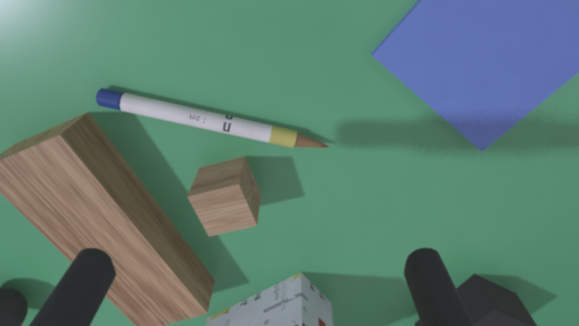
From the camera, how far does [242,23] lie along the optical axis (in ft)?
0.615

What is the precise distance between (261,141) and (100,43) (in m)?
0.104

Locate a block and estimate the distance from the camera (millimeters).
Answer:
[108,216], 216 millimeters

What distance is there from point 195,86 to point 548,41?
0.628 feet

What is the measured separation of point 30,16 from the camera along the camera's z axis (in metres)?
0.186

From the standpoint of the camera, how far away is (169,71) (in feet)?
0.659

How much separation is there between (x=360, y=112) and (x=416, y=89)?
3.4cm

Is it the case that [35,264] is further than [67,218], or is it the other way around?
[35,264]

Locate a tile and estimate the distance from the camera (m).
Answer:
[484, 59], 0.192 m

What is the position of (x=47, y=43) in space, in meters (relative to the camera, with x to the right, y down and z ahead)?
(-0.131, -0.065, 0.193)

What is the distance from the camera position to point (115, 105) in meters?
0.201

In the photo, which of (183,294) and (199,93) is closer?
(199,93)

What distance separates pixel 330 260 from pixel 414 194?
8.3 cm

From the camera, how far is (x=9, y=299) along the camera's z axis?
27.7cm

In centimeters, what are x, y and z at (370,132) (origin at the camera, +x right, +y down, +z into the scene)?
(5.0, -1.9, 22.0)

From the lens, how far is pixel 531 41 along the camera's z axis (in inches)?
7.36

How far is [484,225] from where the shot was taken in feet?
0.845

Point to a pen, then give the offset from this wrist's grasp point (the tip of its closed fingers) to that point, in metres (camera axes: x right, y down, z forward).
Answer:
[203,119], offset (-0.039, -0.062, 0.075)

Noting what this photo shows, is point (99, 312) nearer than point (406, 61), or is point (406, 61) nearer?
point (406, 61)

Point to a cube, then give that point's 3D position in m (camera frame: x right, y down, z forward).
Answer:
[225,196], at (-0.037, 0.020, 0.206)

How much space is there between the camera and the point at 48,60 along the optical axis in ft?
0.650
